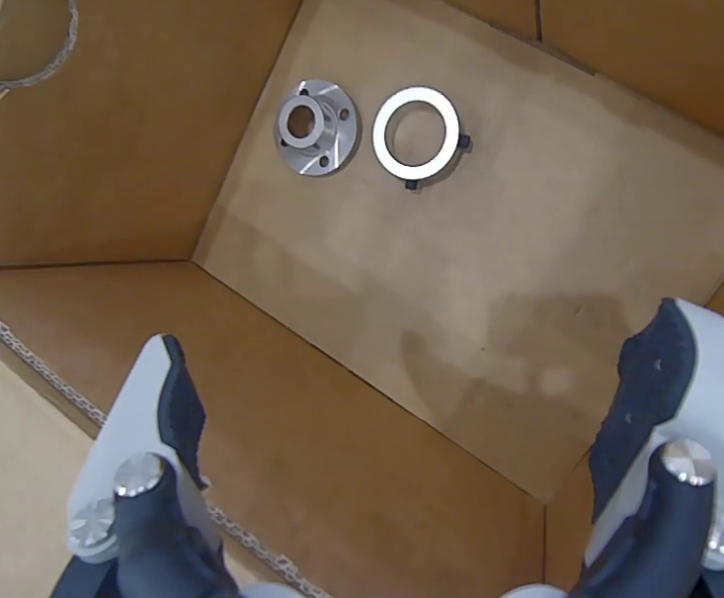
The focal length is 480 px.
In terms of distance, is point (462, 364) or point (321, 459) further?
point (462, 364)

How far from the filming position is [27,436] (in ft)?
0.623

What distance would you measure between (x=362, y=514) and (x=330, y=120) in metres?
0.215

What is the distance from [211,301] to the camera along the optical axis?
307 mm

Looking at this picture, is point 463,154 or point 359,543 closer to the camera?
point 359,543

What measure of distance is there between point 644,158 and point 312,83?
19.3 cm

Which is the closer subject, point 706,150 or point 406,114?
point 706,150

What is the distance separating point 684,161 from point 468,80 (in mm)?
123

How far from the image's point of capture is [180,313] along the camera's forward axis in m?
0.279

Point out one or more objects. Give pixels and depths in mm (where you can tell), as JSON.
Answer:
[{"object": "flat white ring", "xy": [419, 131]}, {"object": "metal flanged hub", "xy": [315, 128], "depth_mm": 281}]

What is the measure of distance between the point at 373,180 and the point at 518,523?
21.2 cm

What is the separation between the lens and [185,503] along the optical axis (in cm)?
8.3

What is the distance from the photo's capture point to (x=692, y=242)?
0.733ft

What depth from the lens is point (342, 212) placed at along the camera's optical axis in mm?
300

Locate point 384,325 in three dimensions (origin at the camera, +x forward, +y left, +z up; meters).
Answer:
(0.295, -0.012, -0.017)

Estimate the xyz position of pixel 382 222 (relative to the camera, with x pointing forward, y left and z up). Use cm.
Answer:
(29.0, -1.1, 4.5)

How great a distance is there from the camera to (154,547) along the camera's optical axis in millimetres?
72

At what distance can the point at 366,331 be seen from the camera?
0.301 meters
